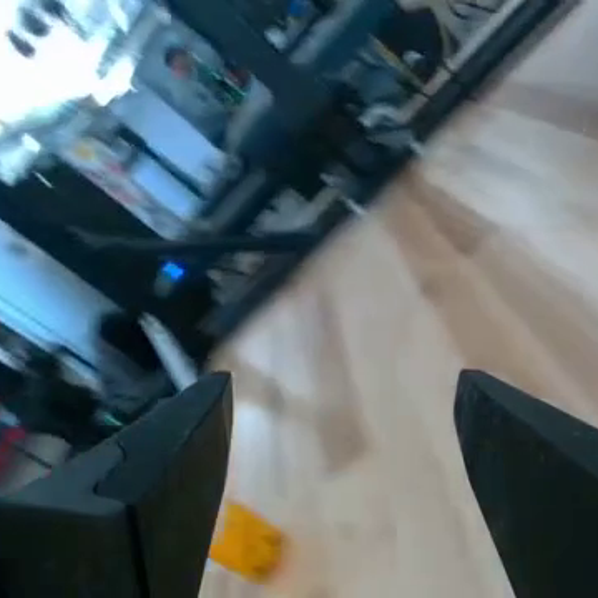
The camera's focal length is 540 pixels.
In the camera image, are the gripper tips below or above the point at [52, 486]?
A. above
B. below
A

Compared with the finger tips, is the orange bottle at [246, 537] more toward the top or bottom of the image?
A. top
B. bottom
B

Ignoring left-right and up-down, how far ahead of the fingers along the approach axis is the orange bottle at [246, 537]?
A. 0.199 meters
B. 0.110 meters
A

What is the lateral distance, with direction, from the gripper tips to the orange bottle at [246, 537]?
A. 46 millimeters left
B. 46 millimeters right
A

